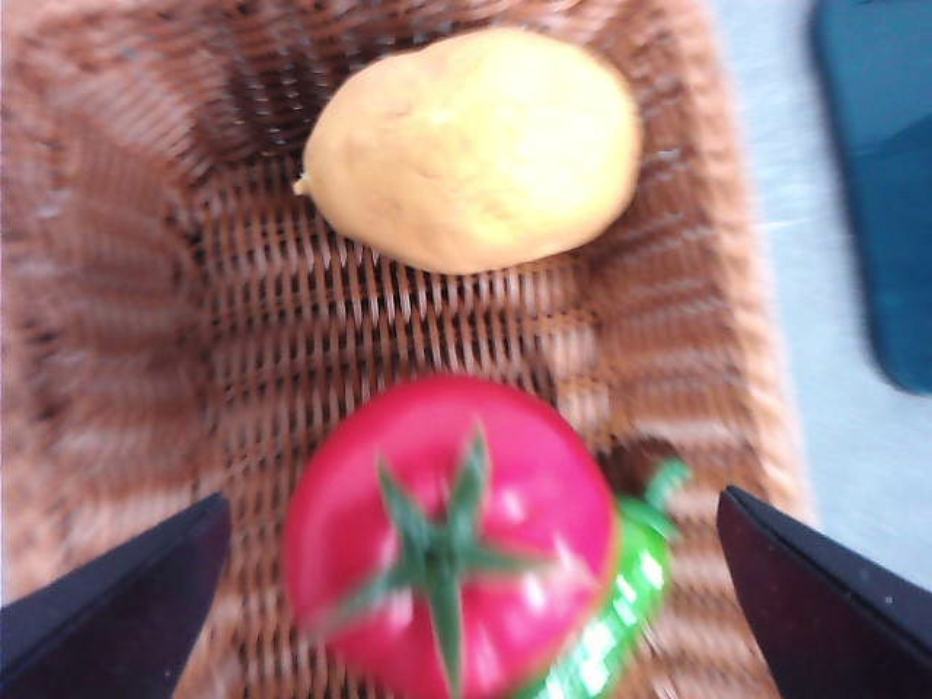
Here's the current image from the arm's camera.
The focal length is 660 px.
Q: The tomato at pixel column 452, row 527 sideways from the fingers: how far? [millimeters] Format: JSON Use signs: + is right.
A: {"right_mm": -6}
Q: Would moving the gripper 58 mm in its pointing direction leave it still before the green pepper at pixel column 587, row 670? Format: JSON
A: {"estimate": false}
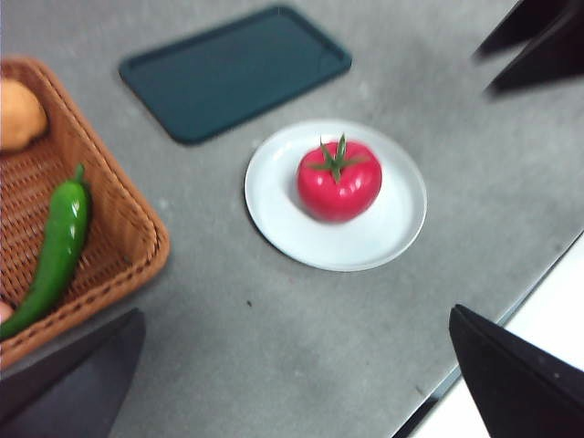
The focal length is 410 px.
Q: The green pepper at pixel column 66, row 228 sideways from the fingers: how far? [millimeters] Format: JSON Positive means right.
A: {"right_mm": -195}
Q: Would moving the gripper 90 mm in its pointing direction leave it still before the tray at pixel column 126, row 250? Format: JSON
A: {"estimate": true}
